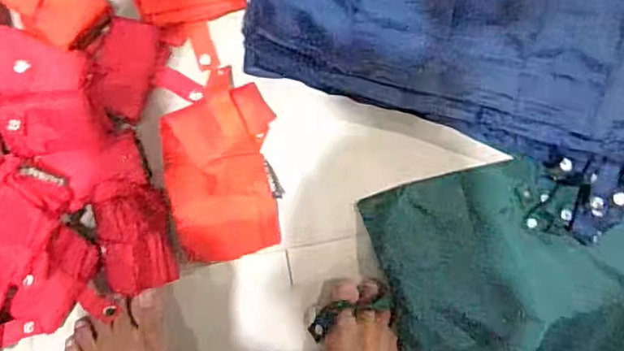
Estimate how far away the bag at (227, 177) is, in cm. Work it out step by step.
Edge pixels: (216, 70), (223, 262)
Actual span ≈ 18.9 cm
Span in the image = √((223 - 216)² + (262 - 70)²) = 192 px
Focal length ≈ 590 px
Depth = focal length × actual span / span in the image = 590 × 18.9 / 192 = 58.1 cm
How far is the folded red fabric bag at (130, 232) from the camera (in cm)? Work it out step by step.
Edge pixels: (114, 183), (134, 295)
Actual span ≈ 10.9 cm
Span in the image = √((134 - 114)² + (295 - 183)²) = 114 px
Depth = focal length × actual span / span in the image = 590 × 10.9 / 114 = 56.4 cm
